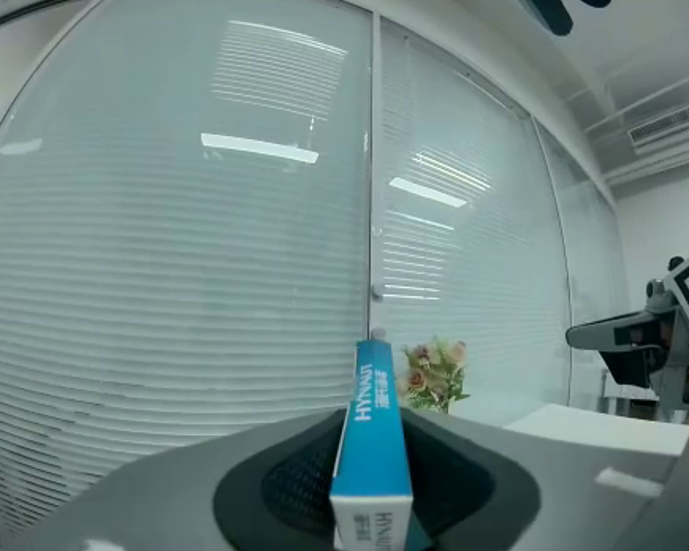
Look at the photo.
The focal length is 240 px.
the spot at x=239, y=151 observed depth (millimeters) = 493
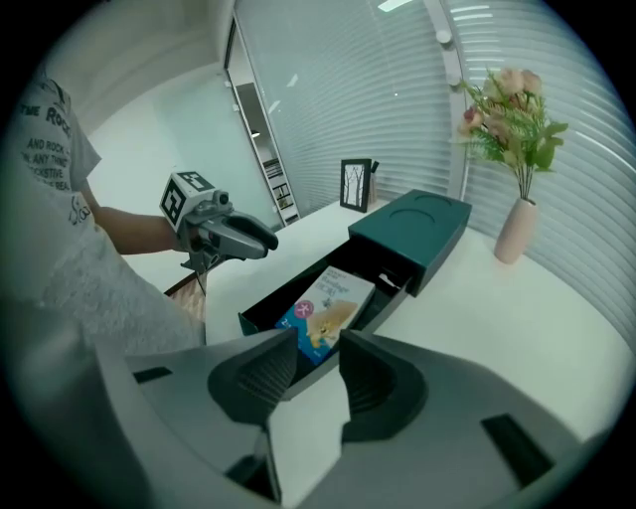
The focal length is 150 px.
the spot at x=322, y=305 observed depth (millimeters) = 207
